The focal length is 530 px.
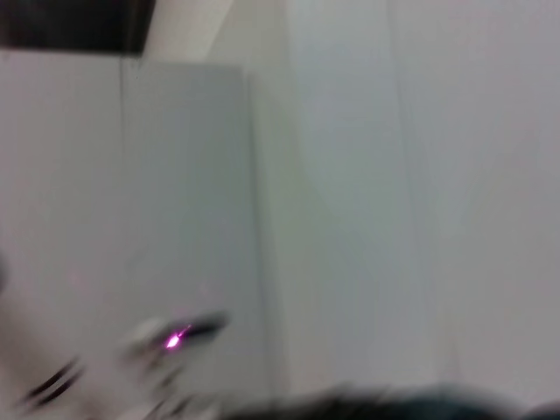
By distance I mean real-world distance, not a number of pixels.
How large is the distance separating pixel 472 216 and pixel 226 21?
2.395 feet

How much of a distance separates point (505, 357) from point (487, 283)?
65 millimetres

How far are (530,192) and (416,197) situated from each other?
0.143m

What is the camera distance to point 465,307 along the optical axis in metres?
0.514

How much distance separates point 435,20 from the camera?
55.2 centimetres

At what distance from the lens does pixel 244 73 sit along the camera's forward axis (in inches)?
38.26

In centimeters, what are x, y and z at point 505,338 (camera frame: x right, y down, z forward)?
(19.4, 11.2, 47.2)

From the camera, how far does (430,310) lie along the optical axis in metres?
0.556

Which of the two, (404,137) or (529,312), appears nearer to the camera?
(529,312)

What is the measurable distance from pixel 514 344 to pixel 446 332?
80mm

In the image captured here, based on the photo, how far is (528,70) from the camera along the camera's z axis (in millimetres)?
452

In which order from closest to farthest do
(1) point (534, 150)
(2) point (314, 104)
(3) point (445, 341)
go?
(1) point (534, 150)
(3) point (445, 341)
(2) point (314, 104)

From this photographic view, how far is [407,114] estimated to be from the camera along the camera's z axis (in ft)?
1.935

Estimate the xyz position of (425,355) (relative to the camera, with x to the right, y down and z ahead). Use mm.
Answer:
(147, 151, 561)

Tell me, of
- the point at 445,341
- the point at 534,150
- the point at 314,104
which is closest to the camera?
the point at 534,150

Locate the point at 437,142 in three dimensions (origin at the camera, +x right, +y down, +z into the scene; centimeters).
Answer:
(15.7, -7.2, 54.8)

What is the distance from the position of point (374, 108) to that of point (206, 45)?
64.9 centimetres

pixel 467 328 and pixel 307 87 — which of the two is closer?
pixel 467 328

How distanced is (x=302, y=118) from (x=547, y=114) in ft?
1.333

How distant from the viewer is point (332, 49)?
0.722 m

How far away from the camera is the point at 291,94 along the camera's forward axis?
82.0 cm

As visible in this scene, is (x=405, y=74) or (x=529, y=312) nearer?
(x=529, y=312)

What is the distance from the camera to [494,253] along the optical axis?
19.05 inches
